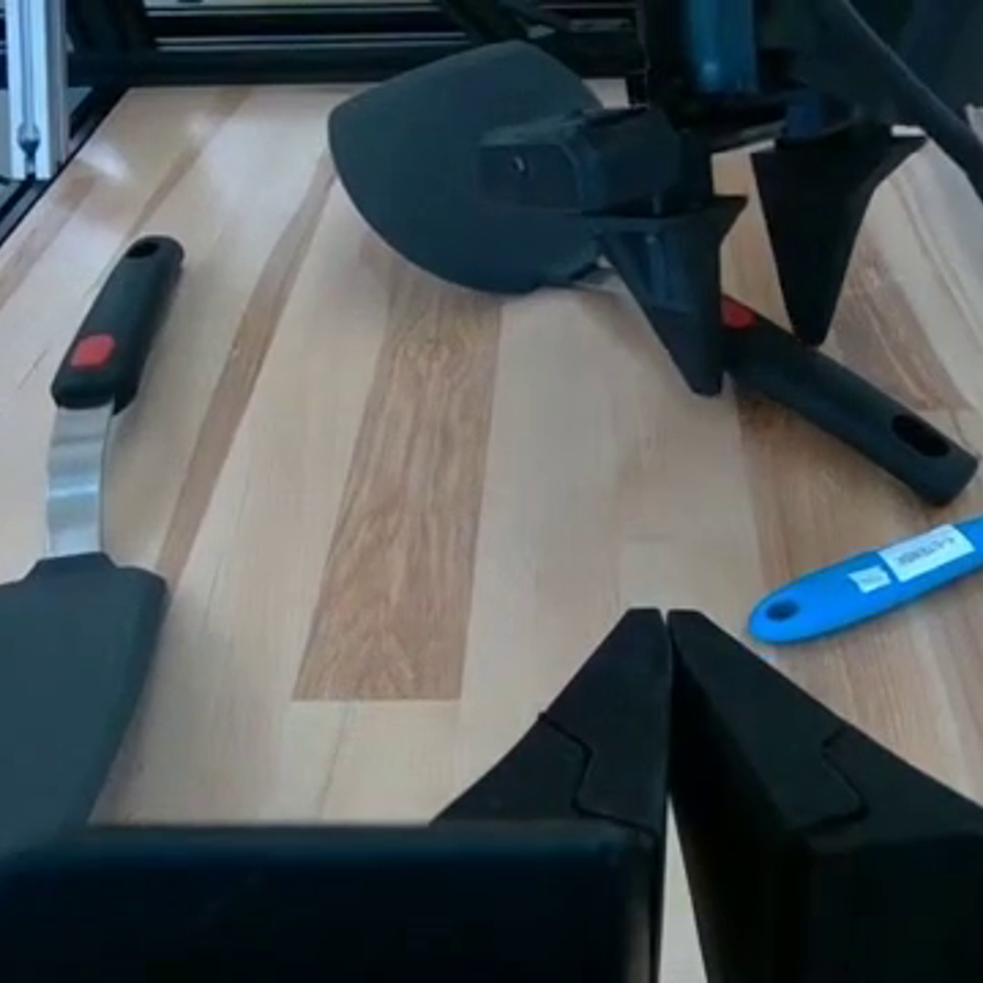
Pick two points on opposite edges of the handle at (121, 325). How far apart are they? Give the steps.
Physical size ≈ 2.5 cm
Endpoints: (91, 310), (152, 341)
Size in the image = √((152 - 91)² + (341 - 310)²) = 68 px
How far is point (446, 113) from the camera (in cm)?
35.5
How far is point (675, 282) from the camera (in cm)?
28.0
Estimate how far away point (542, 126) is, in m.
0.247
